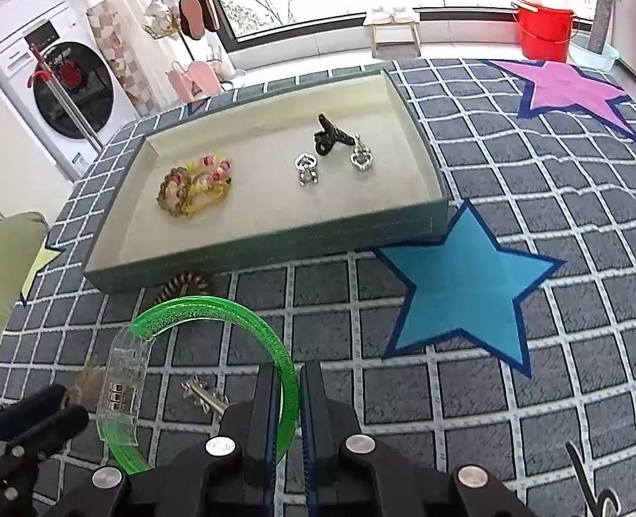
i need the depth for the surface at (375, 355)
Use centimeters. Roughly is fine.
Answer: 21 cm
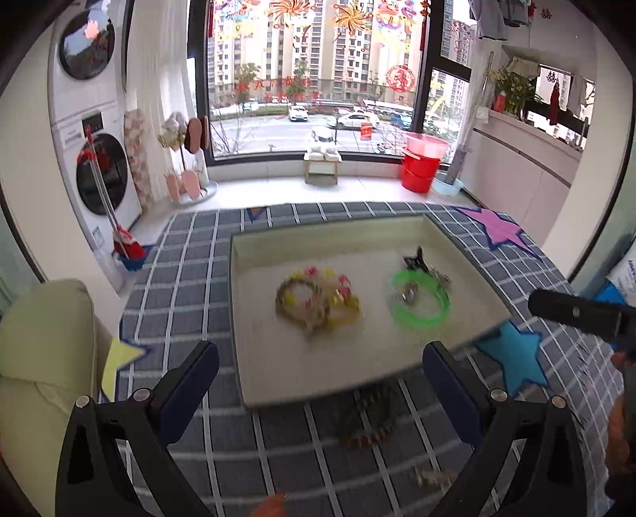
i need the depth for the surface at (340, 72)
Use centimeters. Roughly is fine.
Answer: 141 cm
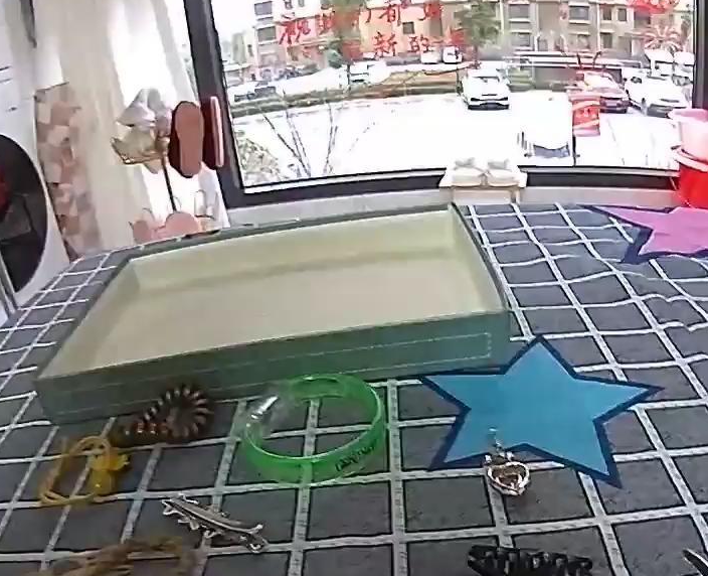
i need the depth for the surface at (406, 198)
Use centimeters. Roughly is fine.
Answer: 220 cm
